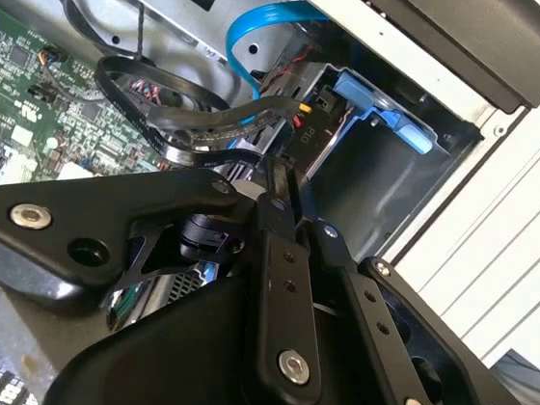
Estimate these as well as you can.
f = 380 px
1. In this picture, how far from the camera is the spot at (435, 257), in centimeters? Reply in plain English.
About 36.1 centimetres.
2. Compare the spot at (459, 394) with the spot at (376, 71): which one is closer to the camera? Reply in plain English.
The spot at (459, 394), it seems.
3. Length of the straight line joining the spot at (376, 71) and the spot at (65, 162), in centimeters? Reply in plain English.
Somewhere around 25.1 centimetres.
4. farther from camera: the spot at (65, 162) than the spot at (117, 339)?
yes
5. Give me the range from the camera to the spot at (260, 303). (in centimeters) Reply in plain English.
Close to 7.7 centimetres.
